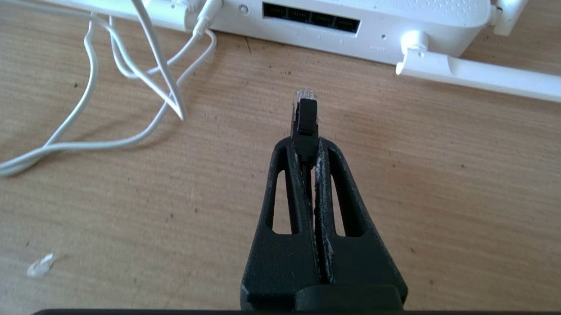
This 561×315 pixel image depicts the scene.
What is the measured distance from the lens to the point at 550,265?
132 mm

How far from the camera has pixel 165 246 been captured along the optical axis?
12.8cm

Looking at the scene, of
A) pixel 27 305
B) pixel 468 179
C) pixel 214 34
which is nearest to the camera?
pixel 27 305

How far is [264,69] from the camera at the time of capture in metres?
0.174

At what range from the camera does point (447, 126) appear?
163 millimetres

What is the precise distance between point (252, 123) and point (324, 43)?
0.067m

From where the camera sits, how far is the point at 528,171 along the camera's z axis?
152 mm

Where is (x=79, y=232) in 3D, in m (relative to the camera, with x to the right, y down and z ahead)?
(-0.090, 0.034, 0.130)

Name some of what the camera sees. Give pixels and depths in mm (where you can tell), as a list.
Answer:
- router (374, 11): 152 mm
- ethernet cable (305, 116)

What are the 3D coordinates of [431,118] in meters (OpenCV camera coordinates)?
(0.084, -0.022, 0.165)

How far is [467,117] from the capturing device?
16.6cm

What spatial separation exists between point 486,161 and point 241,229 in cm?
13.2

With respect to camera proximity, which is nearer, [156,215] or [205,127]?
[156,215]

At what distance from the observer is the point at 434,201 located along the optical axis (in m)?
0.143

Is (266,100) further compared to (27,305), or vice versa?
(266,100)

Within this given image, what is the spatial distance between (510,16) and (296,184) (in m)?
0.167

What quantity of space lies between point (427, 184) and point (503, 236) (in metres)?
0.040

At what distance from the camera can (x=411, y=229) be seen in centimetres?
13.6
